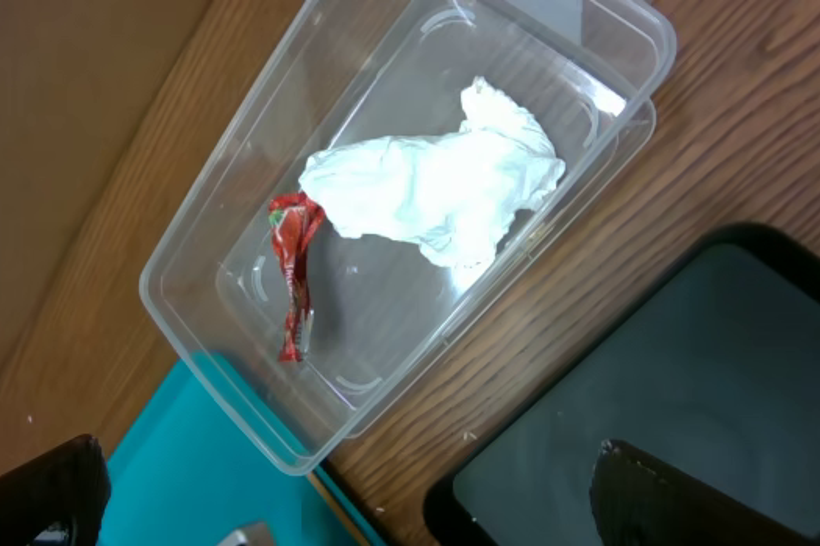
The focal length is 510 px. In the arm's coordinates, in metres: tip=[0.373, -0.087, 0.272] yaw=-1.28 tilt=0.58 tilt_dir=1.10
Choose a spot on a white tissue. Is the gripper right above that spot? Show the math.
White tissue: pixel (430, 192)
Going straight down, the gripper lands at: (524, 313)
Error right in the image ≈ -0.057 m
Error up in the image ≈ 0.082 m
Image right, in the arm's axes = (cos(yaw), sin(yaw)) = (cos(-1.28), sin(-1.28)) = (0.287, -0.958)
Image up, in the arm's axes = (-sin(yaw), cos(yaw)) = (0.958, 0.287)
Move = error right × image right + error up × image up = -0.057 × (0.287, -0.958) + 0.082 × (0.958, 0.287) = (0.062, 0.078) m
New position = tip + move = (0.373, -0.087) + (0.062, 0.078) = (0.435, -0.009) m
Length of the move = √(0.062² + 0.078²) = 0.100 m
Lined up (within 0.02 m)? 0.100 ≥ 0.02, so no
